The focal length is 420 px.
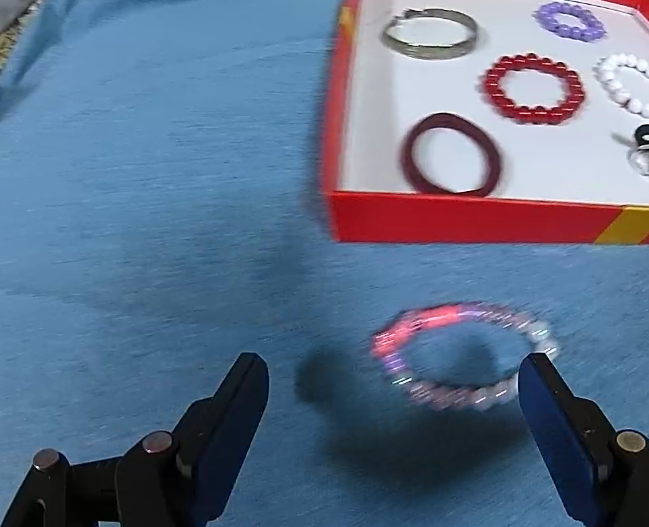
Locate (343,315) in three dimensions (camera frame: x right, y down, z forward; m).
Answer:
(0.007, 0.019, 0.152)

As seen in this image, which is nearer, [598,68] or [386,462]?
[386,462]

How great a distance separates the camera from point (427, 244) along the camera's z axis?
0.532 feet

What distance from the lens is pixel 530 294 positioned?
5.70 inches

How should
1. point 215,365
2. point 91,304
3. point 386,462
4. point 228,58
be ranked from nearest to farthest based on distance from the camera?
point 386,462 < point 215,365 < point 91,304 < point 228,58

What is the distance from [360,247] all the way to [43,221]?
18.6 centimetres

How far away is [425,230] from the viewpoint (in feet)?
0.504

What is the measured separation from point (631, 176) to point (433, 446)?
0.535ft

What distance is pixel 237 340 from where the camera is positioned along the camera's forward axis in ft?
0.499

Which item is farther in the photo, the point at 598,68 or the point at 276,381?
the point at 598,68

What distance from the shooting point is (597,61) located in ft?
0.686

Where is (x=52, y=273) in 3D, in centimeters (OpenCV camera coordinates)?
(-14.3, 0.6, 18.1)

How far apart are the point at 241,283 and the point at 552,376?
0.388 feet

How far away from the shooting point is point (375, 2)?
26.6 cm

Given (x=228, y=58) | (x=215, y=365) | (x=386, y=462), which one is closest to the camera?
(x=386, y=462)

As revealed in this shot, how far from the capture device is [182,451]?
2.96 inches

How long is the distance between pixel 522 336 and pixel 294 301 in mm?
86

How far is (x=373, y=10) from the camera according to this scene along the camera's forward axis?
0.260 meters

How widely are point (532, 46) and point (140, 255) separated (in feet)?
0.868

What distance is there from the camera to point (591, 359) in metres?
0.128

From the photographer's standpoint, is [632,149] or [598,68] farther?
[598,68]

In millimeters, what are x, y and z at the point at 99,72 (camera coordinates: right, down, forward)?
(-194, -154, 283)

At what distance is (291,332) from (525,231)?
98mm
